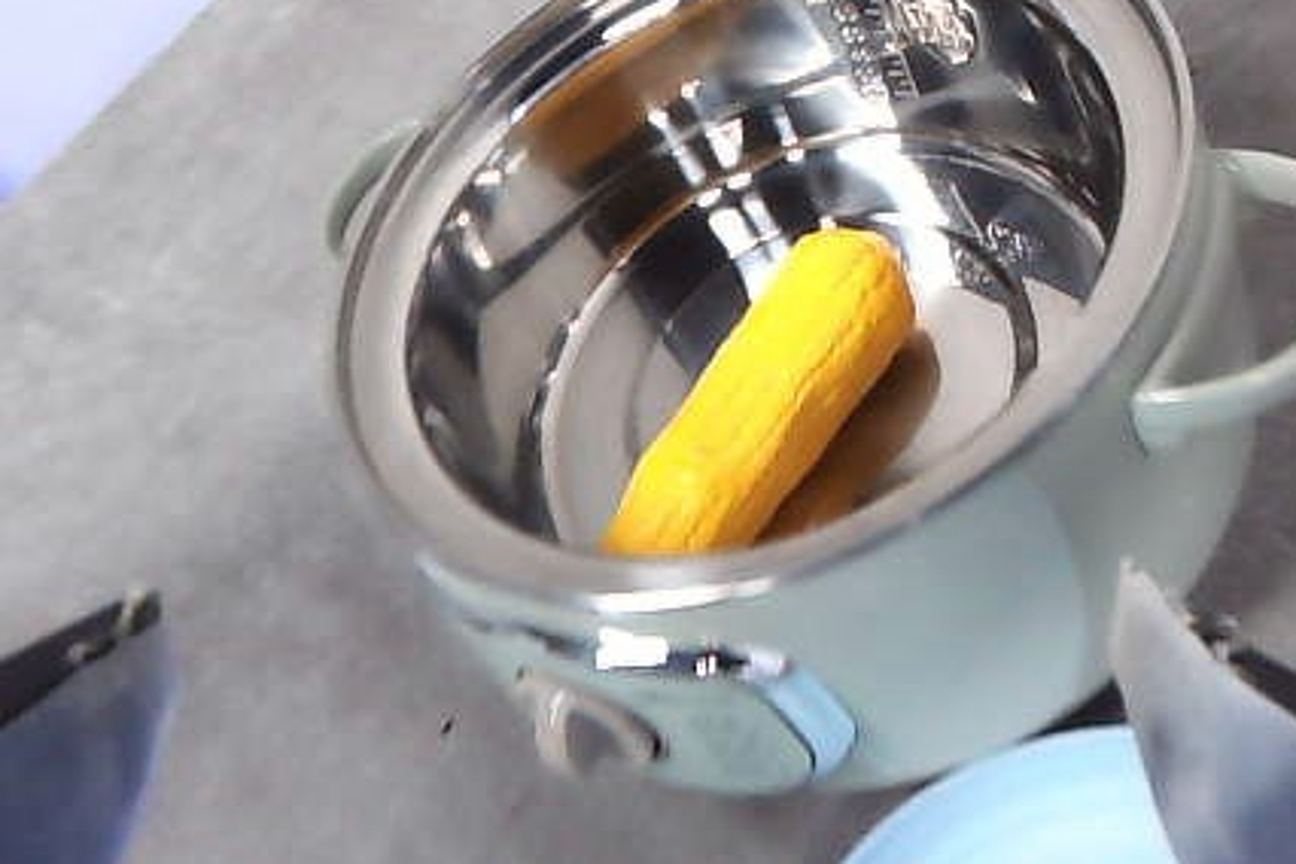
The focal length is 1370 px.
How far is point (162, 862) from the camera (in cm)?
47.7
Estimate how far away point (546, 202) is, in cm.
44.6
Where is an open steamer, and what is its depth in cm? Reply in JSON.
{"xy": [877, 613], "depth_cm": 30.3}
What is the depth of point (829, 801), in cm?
39.7
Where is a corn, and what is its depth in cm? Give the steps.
Pixel: (768, 393)
Opposite edges: (707, 368), (823, 451)
Apparent span = √((823 - 707)² + (451 - 368)²) = 143 px
Actual span ≈ 4.0 cm
Distance from the camera = focal length · actual span / apparent span = 1370 · 4.0 / 143 = 38.3 cm
